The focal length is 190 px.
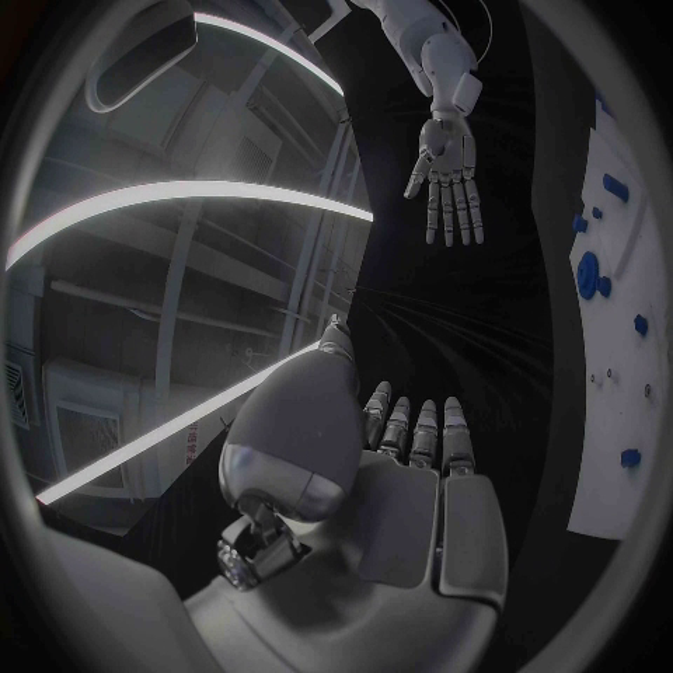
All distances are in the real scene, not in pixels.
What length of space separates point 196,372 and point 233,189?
5.901ft

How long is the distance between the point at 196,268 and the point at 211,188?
918 millimetres

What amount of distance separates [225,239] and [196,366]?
4.270 feet

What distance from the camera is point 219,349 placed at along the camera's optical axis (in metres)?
2.119

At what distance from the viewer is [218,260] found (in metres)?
1.850

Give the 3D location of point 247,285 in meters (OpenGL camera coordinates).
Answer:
(-1.130, 0.507, -2.140)

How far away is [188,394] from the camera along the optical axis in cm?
193.2

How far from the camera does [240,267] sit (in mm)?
2046

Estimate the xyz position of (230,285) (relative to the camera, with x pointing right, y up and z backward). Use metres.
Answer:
(-1.310, 0.497, -2.037)

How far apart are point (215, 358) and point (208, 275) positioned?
831 millimetres

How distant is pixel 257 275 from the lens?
7.234 ft

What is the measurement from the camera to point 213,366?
211.0cm

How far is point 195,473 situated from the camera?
72.7 centimetres

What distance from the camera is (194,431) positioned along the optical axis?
6.232ft

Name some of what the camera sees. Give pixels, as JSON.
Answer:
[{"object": "board", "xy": [624, 281]}]
